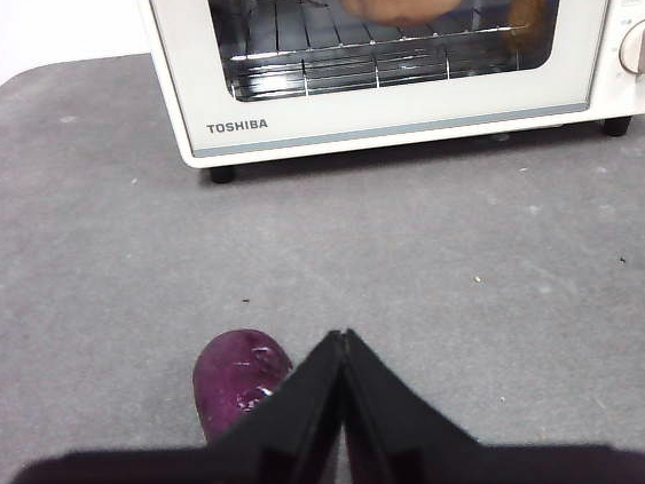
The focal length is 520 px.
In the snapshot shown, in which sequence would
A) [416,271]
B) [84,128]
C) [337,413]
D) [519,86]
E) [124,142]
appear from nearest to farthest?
[337,413]
[416,271]
[519,86]
[124,142]
[84,128]

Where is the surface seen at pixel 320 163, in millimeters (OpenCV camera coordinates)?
(-2, -65, 428)

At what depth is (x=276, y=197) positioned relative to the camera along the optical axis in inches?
15.43

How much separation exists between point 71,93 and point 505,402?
0.605 m

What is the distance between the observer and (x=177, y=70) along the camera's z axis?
1.149ft

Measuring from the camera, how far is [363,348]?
11.5 centimetres

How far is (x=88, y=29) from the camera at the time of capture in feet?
2.356

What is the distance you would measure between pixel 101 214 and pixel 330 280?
0.198 metres

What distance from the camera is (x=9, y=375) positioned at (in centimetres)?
27.9

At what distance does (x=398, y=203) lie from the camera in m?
0.369

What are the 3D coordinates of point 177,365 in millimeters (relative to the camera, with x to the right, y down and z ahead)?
(-75, 64, 271)

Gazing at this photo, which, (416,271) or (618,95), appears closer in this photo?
(416,271)

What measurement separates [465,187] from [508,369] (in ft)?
0.544

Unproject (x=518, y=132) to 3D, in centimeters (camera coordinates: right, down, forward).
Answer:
(16.5, -9.3, 43.3)

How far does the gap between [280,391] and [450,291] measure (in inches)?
8.26

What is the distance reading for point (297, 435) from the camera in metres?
0.082

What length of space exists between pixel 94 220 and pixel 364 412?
13.97 inches

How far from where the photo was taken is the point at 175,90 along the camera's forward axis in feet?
1.175

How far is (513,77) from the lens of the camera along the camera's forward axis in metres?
0.358

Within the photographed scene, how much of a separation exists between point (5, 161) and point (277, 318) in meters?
0.358

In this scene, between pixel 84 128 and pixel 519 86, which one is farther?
pixel 84 128

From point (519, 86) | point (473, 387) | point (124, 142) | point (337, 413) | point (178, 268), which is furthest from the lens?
point (124, 142)

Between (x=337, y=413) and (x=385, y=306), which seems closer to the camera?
(x=337, y=413)
